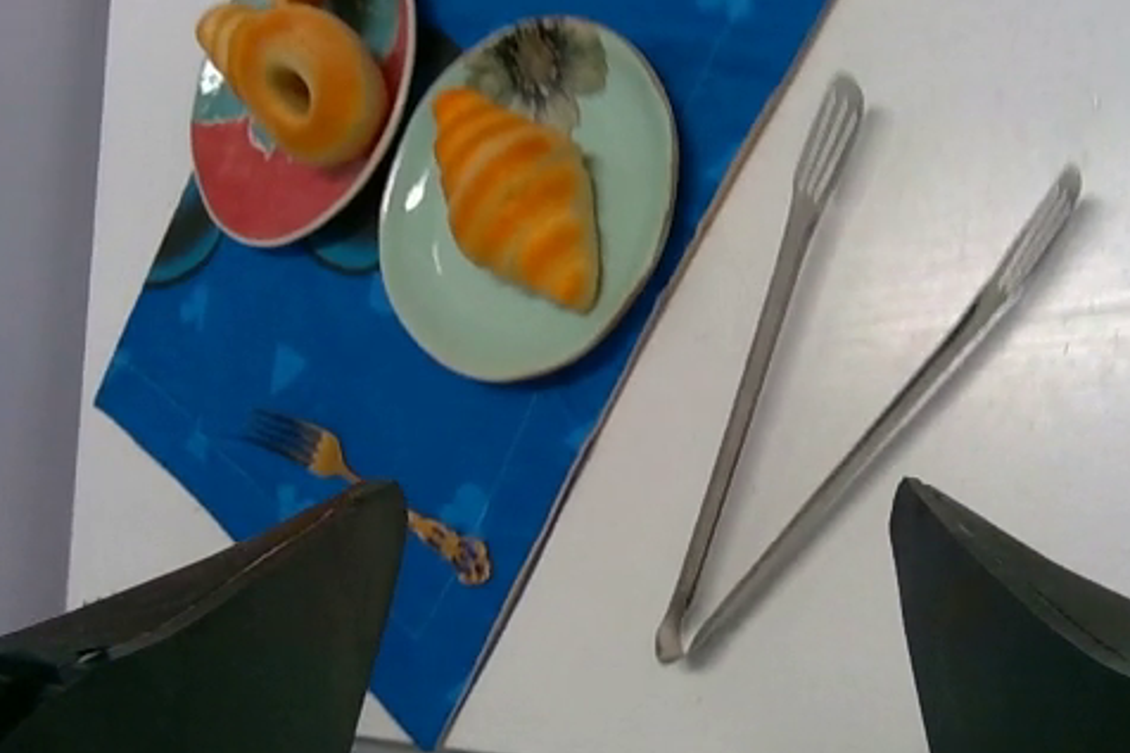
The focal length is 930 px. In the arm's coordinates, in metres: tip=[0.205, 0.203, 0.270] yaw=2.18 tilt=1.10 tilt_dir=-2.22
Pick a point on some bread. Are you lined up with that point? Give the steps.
Bread: at (518, 186)
Where the gripper would land, going straight down: (1009, 515)
Error right in the picture ≈ -0.217 m
Error up in the picture ≈ 0.160 m
Picture right, in the arm's axes = (cos(yaw), sin(yaw)) = (cos(2.18), sin(2.18)) = (-0.572, 0.820)
Picture up, in the arm's axes = (-sin(yaw), cos(yaw)) = (-0.820, -0.572)
Move = error right * picture right + error up * picture up = -0.217 * (-0.572, 0.820) + 0.160 * (-0.820, -0.572) = (-0.007, -0.269) m
Goal = tip + move = (0.205, 0.203) + (-0.007, -0.269) = (0.198, -0.066) m
Length of the move = sqrt((-0.007)^2 + (-0.269)^2) = 0.269 m
Lined up (within 0.02 m)? 0.269 >= 0.02, so no
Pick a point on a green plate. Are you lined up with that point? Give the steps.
Green plate: at (566, 70)
Where the gripper would land, going straight down: (1009, 515)
Error right in the picture ≈ -0.218 m
Error up in the picture ≈ 0.238 m
Picture right, in the arm's axes = (cos(yaw), sin(yaw)) = (cos(2.18), sin(2.18)) = (-0.572, 0.820)
Picture up, in the arm's axes = (-sin(yaw), cos(yaw)) = (-0.820, -0.572)
Move = error right * picture right + error up * picture up = -0.218 * (-0.572, 0.820) + 0.238 * (-0.820, -0.572) = (-0.070, -0.315) m
Goal = tip + move = (0.205, 0.203) + (-0.070, -0.315) = (0.135, -0.112) m
Length of the move = sqrt((-0.070)^2 + (-0.315)^2) = 0.323 m
Lined up (within 0.02 m)? 0.323 >= 0.02, so no
